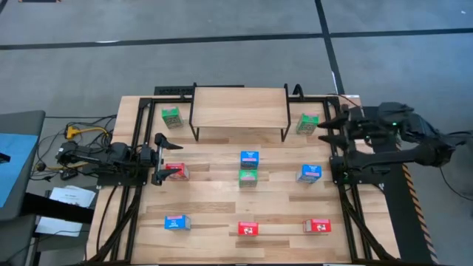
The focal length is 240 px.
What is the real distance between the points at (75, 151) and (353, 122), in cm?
94.4
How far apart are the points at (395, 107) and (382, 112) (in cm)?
3.3
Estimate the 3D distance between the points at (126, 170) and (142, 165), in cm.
11.3
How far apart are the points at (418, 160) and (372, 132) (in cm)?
29.5
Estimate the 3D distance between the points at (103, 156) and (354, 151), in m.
0.830
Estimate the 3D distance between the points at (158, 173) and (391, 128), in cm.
71.1
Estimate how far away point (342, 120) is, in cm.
72.5
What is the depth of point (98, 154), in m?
0.858
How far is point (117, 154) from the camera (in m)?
0.760
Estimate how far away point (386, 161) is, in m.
0.854
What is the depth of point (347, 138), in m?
0.680
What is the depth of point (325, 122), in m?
0.734
